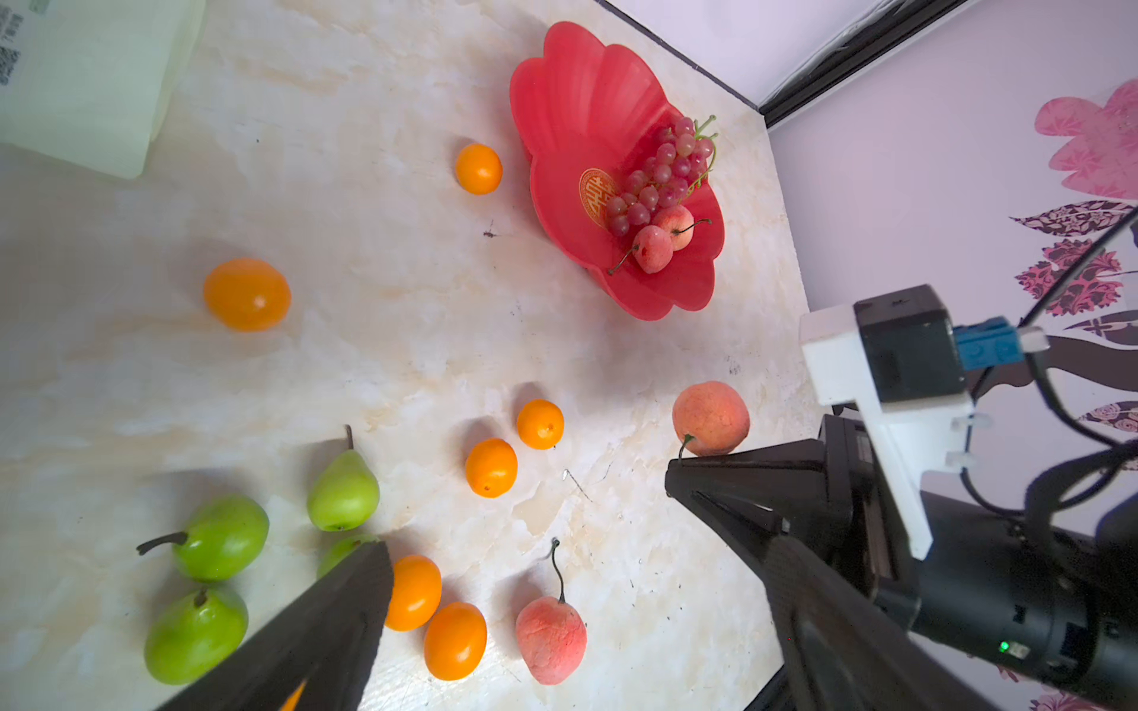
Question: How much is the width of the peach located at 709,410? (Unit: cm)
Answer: 4.1 centimetres.

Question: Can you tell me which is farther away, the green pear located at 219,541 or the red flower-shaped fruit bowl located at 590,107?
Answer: The red flower-shaped fruit bowl.

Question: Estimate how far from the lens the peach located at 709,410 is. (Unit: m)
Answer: 0.220 metres.

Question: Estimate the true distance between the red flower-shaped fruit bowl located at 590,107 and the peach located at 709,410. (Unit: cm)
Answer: 30.0 centimetres.

